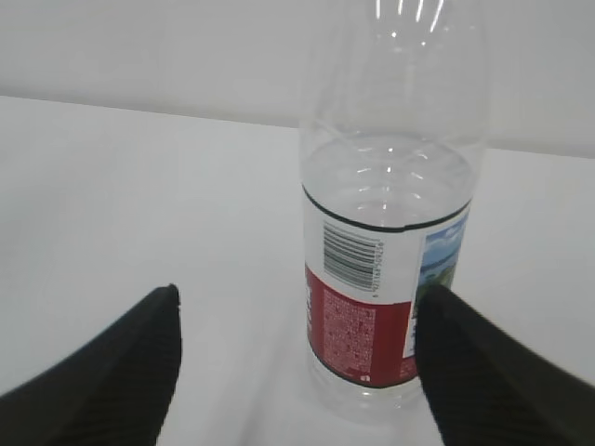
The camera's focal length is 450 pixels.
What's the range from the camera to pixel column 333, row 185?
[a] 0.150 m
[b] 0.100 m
a
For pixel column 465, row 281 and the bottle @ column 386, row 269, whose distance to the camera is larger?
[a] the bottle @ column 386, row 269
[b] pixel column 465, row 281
b
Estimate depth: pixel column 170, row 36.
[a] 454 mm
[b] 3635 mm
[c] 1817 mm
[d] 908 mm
a
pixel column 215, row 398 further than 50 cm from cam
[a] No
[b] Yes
a
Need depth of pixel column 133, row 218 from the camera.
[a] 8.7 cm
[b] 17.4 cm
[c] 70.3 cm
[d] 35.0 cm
d
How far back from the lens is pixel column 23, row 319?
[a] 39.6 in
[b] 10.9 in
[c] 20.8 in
b
